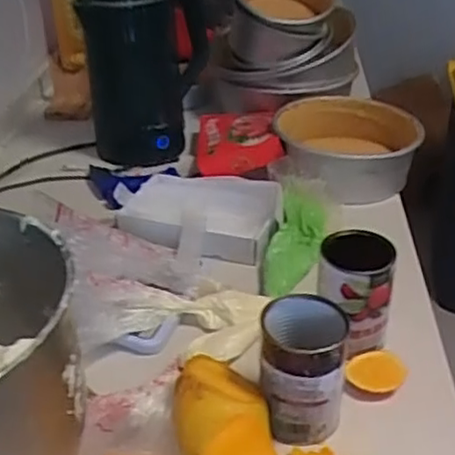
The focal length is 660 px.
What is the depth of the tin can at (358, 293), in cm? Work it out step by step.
Opposite edges: (360, 229), (348, 358)
True size: about 12.9 cm
Size in pixels = sqrt((360 - 348)^2 + (358 - 229)^2) = 130 px
Distance = focal length * true size / size in pixels = 660 * 12.9 / 130 = 65.5 cm
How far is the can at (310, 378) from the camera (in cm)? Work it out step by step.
Opposite edges: (304, 293), (301, 446)
True size: about 13.1 cm
Size in pixels = sqrt((304 - 301)^2 + (446 - 293)^2) = 153 px
Distance = focal length * true size / size in pixels = 660 * 13.1 / 153 = 56.5 cm
